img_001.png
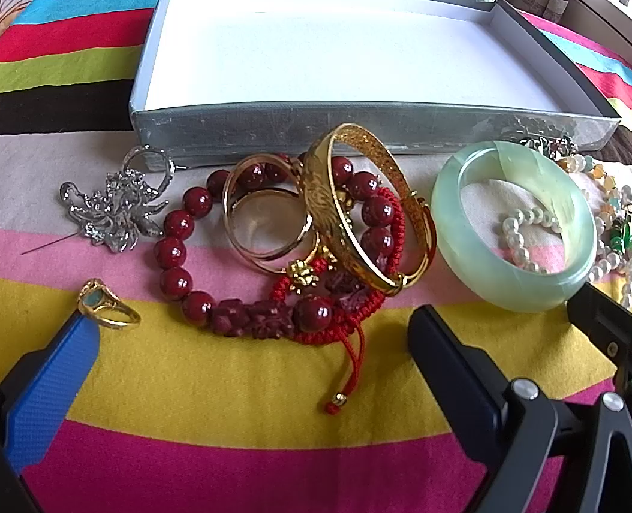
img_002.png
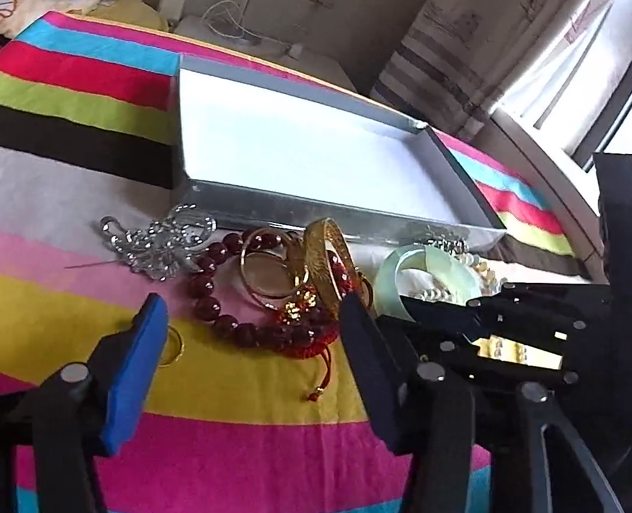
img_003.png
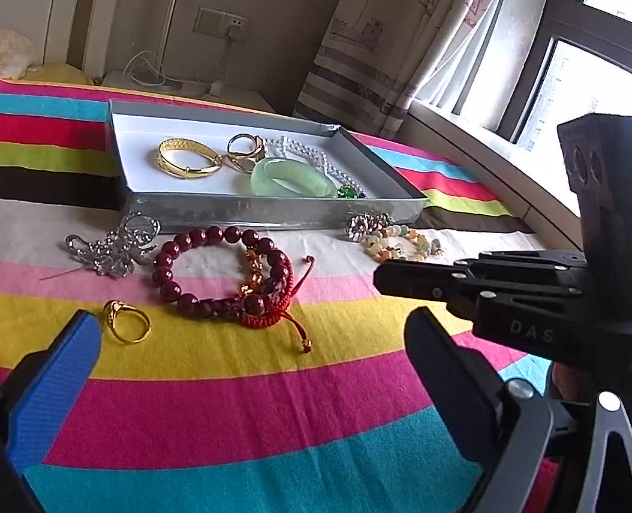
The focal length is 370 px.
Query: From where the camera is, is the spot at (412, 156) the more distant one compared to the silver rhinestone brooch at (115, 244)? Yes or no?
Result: Yes.
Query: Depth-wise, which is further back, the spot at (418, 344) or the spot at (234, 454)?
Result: The spot at (234, 454).
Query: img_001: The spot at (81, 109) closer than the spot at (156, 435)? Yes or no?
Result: No.
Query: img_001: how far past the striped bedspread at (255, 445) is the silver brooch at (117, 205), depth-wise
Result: 0.022 meters.
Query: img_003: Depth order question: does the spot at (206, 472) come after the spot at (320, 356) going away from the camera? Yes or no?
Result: No.
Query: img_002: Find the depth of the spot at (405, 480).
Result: 0.157 meters.
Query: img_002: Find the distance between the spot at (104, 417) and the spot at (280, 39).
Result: 1.175 meters.
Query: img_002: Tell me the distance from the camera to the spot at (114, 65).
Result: 0.264 meters.
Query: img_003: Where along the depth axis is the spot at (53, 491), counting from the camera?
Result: 0.091 meters.
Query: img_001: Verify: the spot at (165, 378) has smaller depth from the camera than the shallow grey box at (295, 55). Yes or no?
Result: Yes.
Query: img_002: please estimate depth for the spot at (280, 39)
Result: 1.001 meters.
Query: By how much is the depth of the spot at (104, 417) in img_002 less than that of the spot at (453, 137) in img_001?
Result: 0.101 meters.
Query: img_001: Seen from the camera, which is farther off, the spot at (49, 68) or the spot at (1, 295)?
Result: The spot at (49, 68).
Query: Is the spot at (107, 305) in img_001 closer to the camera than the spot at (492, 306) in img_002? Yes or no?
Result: Yes.
